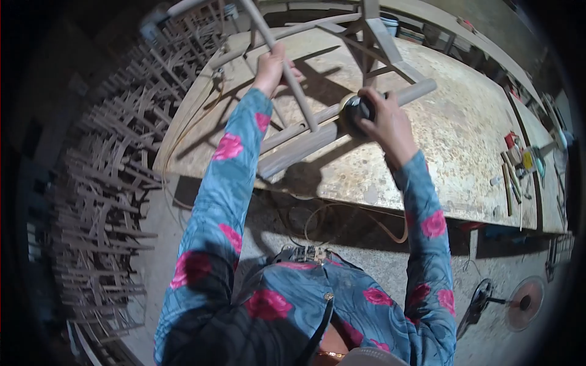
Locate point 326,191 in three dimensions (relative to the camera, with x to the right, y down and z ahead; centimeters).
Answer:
(11.4, 1.1, 62.2)

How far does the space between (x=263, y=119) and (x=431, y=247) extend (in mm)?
368

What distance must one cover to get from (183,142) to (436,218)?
965 mm

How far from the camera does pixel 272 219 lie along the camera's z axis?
1.36 meters

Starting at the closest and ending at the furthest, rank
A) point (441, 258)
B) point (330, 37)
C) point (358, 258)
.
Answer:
point (441, 258), point (330, 37), point (358, 258)

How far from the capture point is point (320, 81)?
0.76m

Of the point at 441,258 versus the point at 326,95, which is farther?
the point at 326,95

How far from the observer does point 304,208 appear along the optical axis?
1342mm

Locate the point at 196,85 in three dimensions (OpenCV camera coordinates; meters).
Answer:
(-0.579, -0.626, 0.915)

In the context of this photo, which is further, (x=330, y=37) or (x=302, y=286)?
(x=330, y=37)

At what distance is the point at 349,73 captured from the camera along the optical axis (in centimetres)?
76.0

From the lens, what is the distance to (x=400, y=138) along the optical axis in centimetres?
25.8

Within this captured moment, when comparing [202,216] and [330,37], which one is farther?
[330,37]

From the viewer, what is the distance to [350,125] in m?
0.35

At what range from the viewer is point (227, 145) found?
0.873 feet

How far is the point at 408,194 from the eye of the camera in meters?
0.27

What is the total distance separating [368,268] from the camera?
3.740 ft

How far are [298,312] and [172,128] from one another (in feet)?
3.37

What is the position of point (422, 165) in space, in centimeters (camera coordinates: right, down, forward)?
(21.0, -3.6, 24.8)

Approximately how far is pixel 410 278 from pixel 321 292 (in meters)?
0.19

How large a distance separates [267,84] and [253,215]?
3.872ft

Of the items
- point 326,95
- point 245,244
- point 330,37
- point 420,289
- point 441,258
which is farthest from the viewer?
point 245,244

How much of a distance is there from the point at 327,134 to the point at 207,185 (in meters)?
0.24
